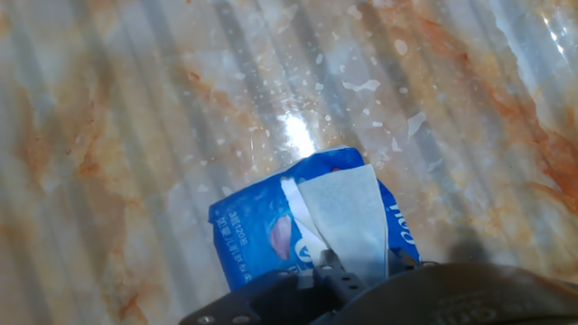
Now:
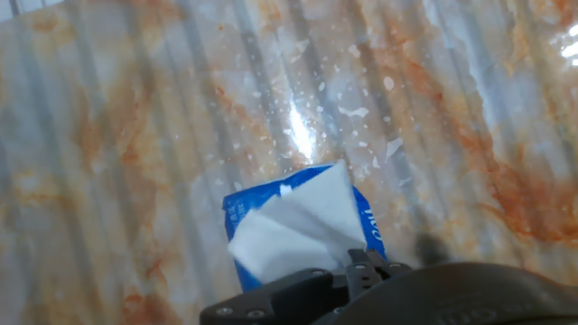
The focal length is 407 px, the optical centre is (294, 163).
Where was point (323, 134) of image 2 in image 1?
[327, 117]
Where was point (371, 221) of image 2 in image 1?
[399, 220]
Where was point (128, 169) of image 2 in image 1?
[87, 183]
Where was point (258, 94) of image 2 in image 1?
[242, 76]
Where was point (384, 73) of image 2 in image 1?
[393, 35]
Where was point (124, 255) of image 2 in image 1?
[90, 294]
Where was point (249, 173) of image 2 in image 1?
[240, 173]
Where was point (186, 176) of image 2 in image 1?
[161, 185]
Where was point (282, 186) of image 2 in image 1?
[283, 180]
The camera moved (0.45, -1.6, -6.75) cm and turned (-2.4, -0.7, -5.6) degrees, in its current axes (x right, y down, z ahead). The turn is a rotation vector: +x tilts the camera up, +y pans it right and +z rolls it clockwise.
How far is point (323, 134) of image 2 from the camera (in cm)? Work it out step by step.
Same point in image 1: (327, 117)
Lens distortion: small
With the camera's turn undone = (327, 117) rotated by (2.4, 0.7, 5.6) degrees = (337, 103)
Parallax in y = 103 - 134 = -31 px
Pixels from centre = 103 - 163 = -60 px
Depth = (focal length * move down - pixels from centre * move ahead) / parallax = (407 * (-1.6) - (-60) * (-6.75)) / (-31) = (-651.2 - 405) / (-31) = -1056.2 / (-31) = 34.1 cm
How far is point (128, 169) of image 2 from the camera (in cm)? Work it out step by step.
Same point in image 1: (87, 183)
Lens distortion: small
With the camera's turn undone = (87, 183) rotated by (2.4, 0.7, 5.6) degrees = (93, 146)
Parallax in x = 93 - 128 = -35 px
Pixels from centre = 93 - 294 = -201 px
Depth = (focal length * move right - pixels from centre * move ahead) / parallax = (407 * 0.45 - (-201) * (-6.75)) / (-35) = (183.15 - 1356.75) / (-35) = -1173.6 / (-35) = 33.5 cm
